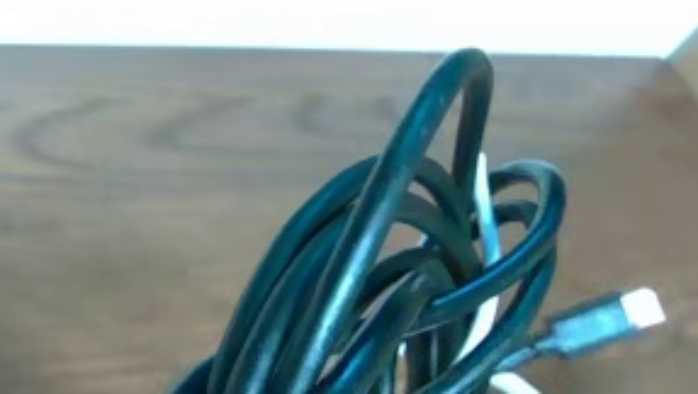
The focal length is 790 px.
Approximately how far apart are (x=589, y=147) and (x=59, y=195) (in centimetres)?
55.6

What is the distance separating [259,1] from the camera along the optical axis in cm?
69.1

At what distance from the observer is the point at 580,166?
836mm

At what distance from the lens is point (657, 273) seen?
30.76 inches

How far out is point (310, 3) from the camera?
2.372 feet

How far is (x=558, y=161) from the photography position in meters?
0.825

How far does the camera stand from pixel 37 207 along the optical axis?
508mm

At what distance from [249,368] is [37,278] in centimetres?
42.5

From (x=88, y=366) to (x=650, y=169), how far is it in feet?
2.132

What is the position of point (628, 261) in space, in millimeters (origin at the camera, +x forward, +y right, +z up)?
(775, 248, -61)

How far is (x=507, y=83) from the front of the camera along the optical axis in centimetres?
87.7

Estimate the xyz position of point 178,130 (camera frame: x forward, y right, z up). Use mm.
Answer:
(617, -134, 53)

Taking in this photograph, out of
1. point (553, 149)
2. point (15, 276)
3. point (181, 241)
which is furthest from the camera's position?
point (553, 149)

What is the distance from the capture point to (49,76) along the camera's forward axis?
59.0 cm

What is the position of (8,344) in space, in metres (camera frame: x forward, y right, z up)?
(0.438, -0.202, -0.086)

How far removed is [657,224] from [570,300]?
18.1 cm

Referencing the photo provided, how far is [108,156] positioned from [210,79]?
13.9 centimetres

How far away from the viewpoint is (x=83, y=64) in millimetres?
615

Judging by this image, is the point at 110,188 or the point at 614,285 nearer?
the point at 110,188

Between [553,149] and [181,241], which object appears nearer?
[181,241]

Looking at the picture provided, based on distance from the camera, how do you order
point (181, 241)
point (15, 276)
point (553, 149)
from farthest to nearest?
point (553, 149)
point (181, 241)
point (15, 276)

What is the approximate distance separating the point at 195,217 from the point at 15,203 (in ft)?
0.424
